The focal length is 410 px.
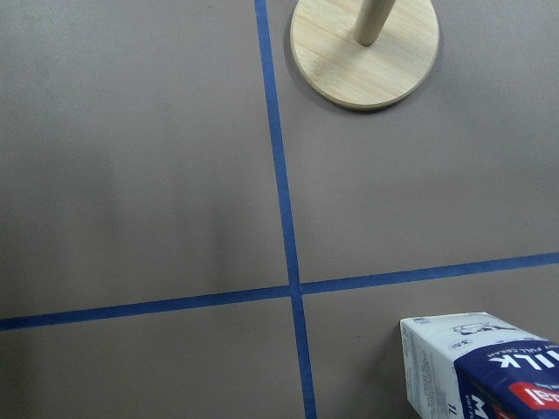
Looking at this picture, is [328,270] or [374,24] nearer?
[374,24]

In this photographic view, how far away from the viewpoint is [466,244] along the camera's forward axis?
346mm

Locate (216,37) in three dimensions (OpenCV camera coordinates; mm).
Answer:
(-55, -152, 352)

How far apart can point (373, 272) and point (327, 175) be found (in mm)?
92

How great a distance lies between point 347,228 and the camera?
347 millimetres

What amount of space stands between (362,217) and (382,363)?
12.5 cm

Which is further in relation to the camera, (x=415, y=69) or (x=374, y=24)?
(x=415, y=69)

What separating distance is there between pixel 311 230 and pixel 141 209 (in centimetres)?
14.7

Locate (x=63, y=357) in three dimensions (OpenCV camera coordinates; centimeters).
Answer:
(-18.5, 12.5, 34.6)

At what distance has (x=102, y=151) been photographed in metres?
0.35

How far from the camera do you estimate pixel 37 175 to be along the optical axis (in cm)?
35.1

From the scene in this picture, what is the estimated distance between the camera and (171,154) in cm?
35.0

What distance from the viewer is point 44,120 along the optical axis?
0.35m

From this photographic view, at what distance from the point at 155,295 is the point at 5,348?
0.14 m

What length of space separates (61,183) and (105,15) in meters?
0.15

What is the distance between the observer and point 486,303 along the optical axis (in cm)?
34.4

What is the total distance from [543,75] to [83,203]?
41.1 centimetres

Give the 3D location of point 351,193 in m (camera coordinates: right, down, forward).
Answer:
(0.061, -0.016, 0.348)

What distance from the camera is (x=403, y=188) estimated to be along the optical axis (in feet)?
1.14

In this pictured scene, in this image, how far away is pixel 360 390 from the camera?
344mm
